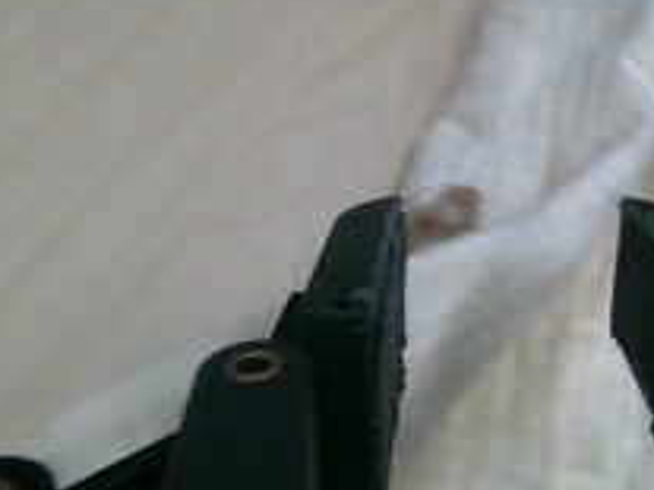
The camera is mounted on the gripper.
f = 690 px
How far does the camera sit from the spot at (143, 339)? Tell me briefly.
About 182mm.

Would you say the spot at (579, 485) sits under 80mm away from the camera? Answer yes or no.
No.

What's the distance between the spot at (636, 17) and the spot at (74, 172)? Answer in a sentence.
That's roughly 196mm.

